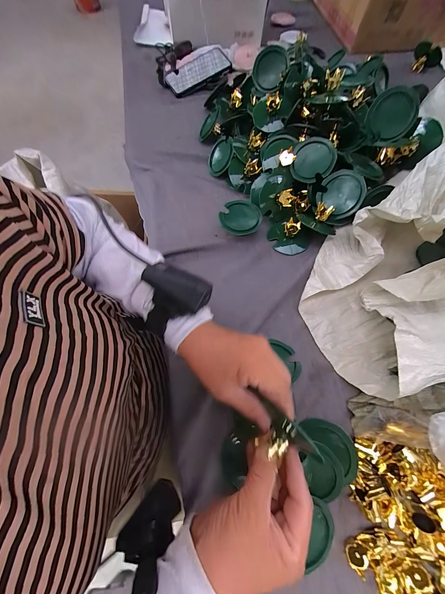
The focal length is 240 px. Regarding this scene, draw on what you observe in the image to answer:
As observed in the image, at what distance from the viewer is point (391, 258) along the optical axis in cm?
43.2

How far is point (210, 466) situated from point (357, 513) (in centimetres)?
18.8

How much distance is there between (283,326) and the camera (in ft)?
1.242

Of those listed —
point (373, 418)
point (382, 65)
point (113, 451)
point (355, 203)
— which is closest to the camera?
point (113, 451)

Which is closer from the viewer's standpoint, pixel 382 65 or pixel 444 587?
pixel 444 587

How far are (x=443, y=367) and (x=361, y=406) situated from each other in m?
0.105

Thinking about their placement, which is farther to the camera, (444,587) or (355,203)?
(355,203)

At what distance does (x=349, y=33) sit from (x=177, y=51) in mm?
503

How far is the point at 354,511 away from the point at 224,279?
352mm

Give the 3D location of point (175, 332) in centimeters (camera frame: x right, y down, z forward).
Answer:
(-4.9, 3.7, 24.9)

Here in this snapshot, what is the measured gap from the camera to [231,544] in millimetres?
183

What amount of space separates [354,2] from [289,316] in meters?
0.848

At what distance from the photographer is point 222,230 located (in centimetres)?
44.5

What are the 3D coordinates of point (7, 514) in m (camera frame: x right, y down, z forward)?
(-0.138, 0.139, 0.148)

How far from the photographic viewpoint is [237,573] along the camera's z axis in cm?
17.9

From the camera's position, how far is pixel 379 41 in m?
0.662

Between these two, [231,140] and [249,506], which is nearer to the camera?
[249,506]

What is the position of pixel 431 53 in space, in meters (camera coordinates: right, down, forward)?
(0.536, -0.627, 0.630)

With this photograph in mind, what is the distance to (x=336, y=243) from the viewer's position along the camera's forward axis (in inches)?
16.84

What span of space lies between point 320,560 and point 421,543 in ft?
0.370

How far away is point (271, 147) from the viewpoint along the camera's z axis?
1.467 ft

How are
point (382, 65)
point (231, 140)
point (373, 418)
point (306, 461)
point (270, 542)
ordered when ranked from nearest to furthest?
1. point (270, 542)
2. point (306, 461)
3. point (373, 418)
4. point (231, 140)
5. point (382, 65)

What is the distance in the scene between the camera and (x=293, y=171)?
425 mm
